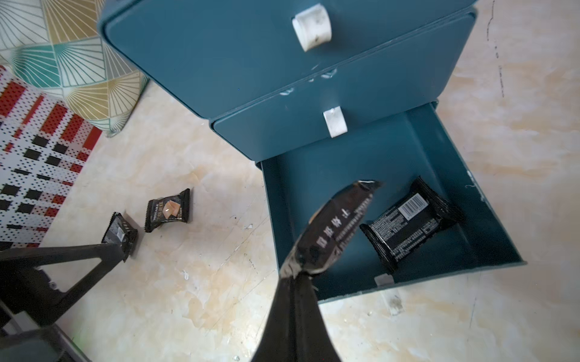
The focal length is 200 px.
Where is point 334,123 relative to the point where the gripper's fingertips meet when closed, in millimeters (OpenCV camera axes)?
(34, -91, 65)

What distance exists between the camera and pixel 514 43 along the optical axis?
9.84 inches

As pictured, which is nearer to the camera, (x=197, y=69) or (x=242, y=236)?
(x=197, y=69)

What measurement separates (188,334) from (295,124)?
0.29 metres

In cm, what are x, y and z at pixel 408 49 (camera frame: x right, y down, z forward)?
(7.5, -7.8, 13.0)

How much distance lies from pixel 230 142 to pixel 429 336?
252 mm

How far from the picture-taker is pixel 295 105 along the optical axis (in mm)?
157

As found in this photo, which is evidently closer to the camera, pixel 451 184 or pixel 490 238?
pixel 490 238

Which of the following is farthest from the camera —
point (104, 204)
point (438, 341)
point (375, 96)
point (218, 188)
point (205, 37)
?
point (104, 204)

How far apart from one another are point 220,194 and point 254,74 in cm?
23.6

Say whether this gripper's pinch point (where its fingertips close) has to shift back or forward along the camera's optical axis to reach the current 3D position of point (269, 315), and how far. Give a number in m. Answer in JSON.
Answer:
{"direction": "back", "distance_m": 0.024}

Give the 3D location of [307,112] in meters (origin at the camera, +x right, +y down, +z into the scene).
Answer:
(0.014, -0.050, 0.166)

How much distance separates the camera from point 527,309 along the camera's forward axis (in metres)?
0.18

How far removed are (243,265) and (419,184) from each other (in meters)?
0.23

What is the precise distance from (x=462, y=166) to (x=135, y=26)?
0.24m

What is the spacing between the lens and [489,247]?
0.17 m

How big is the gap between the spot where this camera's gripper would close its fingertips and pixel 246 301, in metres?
0.20

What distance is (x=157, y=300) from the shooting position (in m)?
0.30

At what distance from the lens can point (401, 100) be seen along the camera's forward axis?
0.567 feet

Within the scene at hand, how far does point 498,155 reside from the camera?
0.22m

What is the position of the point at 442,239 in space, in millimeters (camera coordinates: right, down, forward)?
(156, 59, 210)

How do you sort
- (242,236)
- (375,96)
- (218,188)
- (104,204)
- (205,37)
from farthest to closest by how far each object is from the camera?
(104,204)
(218,188)
(242,236)
(375,96)
(205,37)

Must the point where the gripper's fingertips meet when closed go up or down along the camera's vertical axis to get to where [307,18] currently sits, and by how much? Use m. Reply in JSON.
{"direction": "up", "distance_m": 0.119}

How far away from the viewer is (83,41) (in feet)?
1.23

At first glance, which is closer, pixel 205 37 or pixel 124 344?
pixel 205 37

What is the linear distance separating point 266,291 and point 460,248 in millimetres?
217

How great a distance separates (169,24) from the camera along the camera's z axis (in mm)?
92
